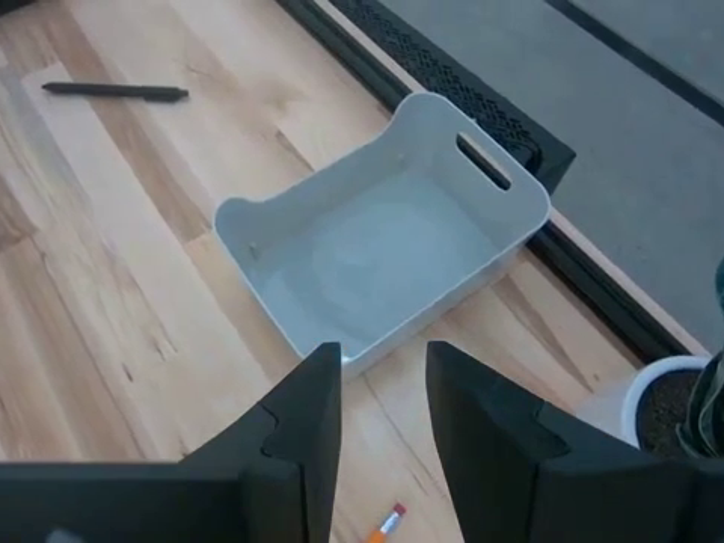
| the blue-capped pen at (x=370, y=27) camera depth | Not in frame |
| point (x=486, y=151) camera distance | 14.1 inches |
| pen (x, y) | (x=118, y=92) |
